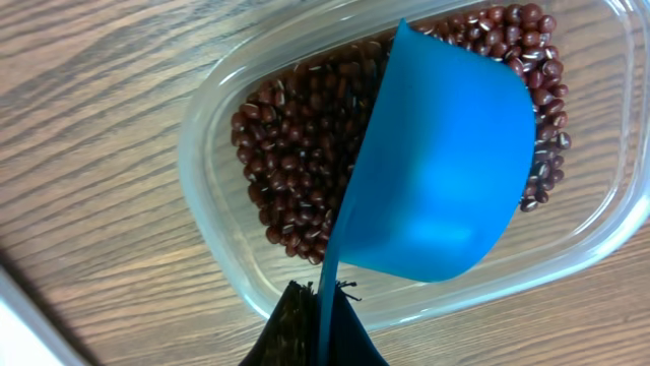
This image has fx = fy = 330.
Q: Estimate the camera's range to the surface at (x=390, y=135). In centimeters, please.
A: 10.2
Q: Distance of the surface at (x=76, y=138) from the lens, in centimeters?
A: 16.7
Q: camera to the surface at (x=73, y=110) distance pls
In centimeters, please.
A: 16.1
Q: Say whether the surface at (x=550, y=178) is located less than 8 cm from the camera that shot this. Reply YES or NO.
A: NO
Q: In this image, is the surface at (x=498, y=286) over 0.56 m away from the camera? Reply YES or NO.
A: NO
